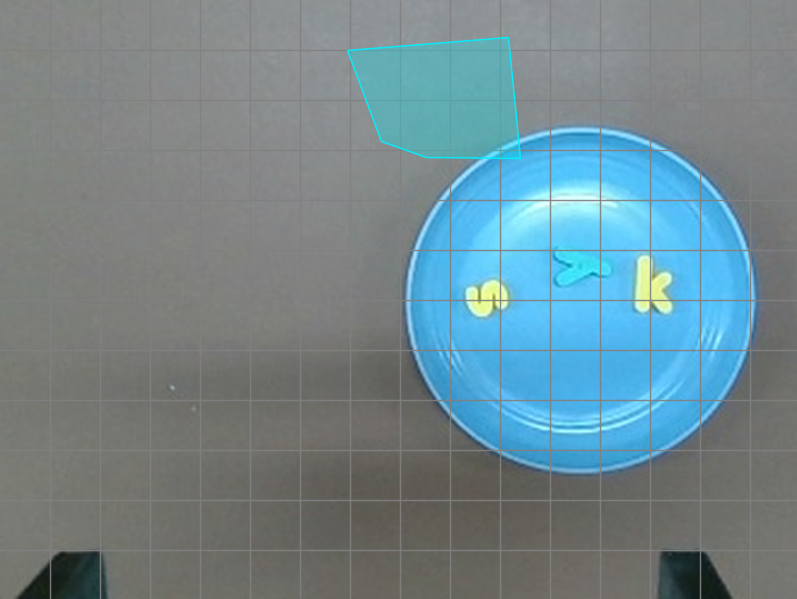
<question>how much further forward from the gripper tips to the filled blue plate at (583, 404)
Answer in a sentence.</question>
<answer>The forward distance from the fingertips along the gripper's axis to the filled blue plate at (583, 404) is 380 millimetres.</answer>
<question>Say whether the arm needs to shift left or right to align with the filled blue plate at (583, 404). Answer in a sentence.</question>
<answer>In this image, the filled blue plate at (583, 404) sits on the gripper's right.</answer>
